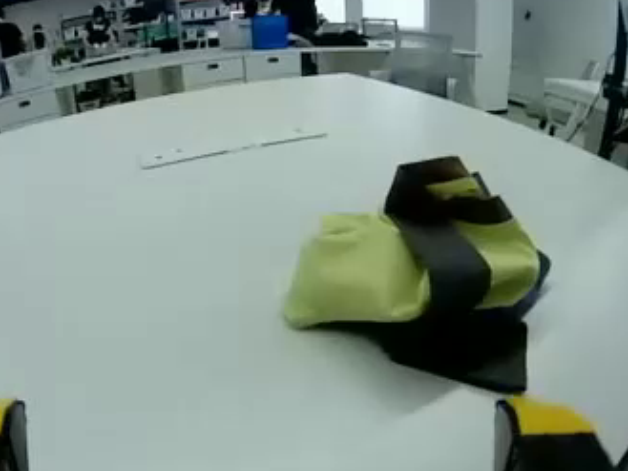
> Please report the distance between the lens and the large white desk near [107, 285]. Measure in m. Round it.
0.30 metres
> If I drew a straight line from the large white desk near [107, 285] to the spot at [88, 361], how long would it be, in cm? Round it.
9 centimetres
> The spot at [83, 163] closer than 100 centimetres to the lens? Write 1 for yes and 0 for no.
1
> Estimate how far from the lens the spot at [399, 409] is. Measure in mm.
202 millimetres
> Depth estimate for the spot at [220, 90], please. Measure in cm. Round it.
104 centimetres
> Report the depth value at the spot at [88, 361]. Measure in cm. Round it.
22 centimetres
